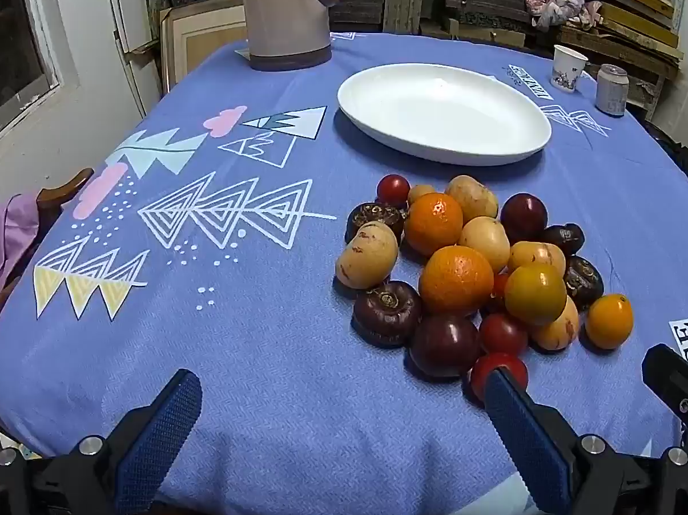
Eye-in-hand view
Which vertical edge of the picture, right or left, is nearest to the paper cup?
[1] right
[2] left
1
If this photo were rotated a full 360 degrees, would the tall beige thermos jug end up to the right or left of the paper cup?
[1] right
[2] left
2
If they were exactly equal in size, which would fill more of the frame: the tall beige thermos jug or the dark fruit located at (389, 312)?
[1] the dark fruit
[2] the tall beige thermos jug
1
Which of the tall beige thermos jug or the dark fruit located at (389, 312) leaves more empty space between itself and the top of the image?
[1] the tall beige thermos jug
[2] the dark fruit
2
